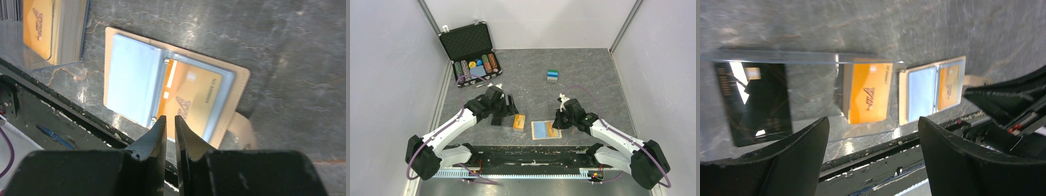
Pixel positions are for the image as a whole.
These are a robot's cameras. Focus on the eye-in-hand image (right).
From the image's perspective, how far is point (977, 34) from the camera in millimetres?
342

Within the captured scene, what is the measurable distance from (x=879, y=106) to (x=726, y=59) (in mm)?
177

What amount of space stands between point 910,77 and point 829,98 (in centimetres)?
13.3

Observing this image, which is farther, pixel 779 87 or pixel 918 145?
pixel 918 145

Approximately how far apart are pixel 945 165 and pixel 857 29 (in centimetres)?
19.9

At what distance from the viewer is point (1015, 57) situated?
0.435 m

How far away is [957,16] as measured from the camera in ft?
0.998

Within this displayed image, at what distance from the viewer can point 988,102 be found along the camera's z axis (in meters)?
0.290

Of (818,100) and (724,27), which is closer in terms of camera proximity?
(724,27)

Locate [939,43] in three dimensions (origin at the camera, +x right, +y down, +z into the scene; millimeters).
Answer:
(111, -96, 307)

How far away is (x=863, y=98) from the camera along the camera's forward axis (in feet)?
0.754

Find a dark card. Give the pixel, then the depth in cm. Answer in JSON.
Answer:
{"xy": [753, 102], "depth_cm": 16.8}

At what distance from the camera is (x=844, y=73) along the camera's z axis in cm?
24.4

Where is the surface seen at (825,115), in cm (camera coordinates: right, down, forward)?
(-7.3, 2.4, 25.4)

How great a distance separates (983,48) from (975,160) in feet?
1.232

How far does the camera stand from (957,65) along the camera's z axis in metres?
0.337

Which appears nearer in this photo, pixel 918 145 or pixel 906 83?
pixel 906 83

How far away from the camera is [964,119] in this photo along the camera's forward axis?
1.400ft
